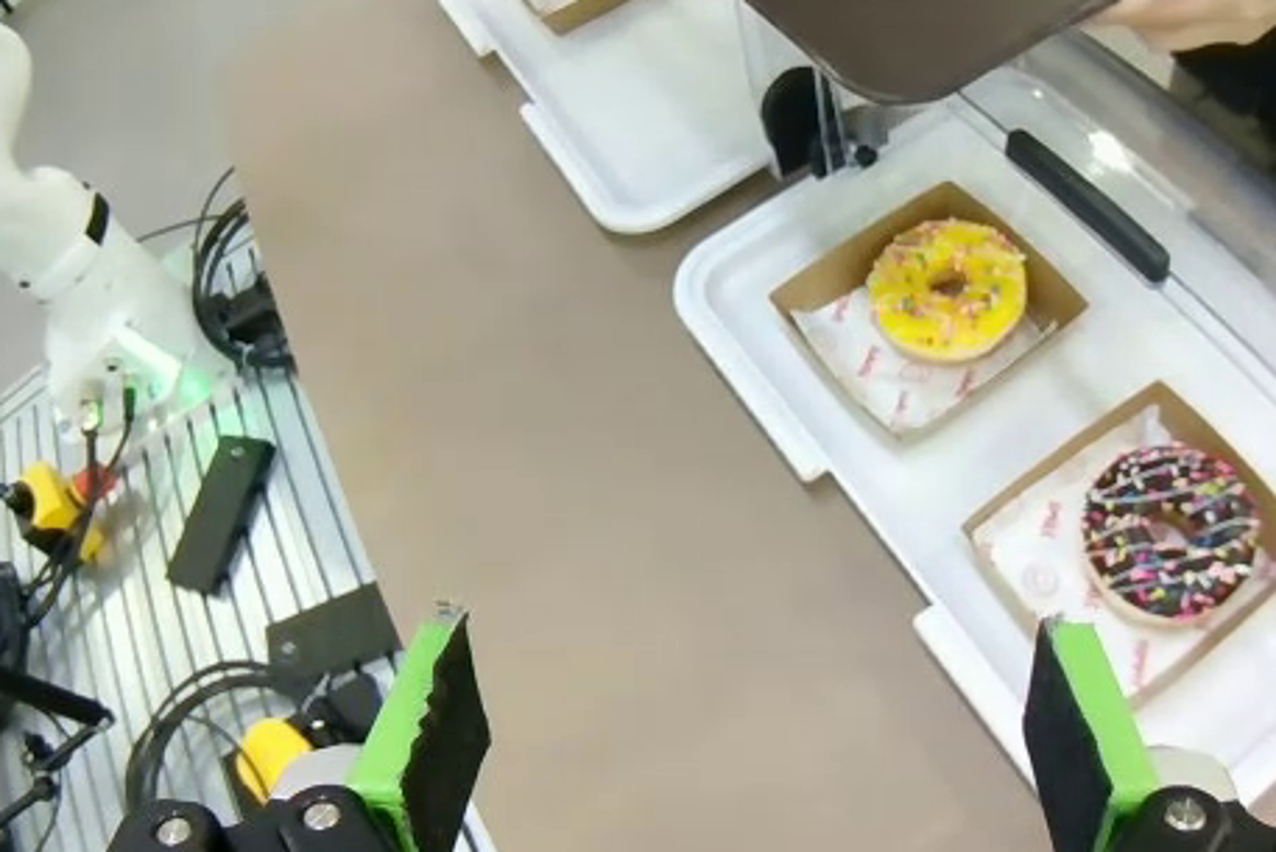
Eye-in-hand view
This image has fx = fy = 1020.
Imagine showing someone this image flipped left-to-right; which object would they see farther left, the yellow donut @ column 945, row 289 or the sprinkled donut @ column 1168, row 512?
The sprinkled donut.
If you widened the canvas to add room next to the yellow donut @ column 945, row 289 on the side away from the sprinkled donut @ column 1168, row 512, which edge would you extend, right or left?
Left.
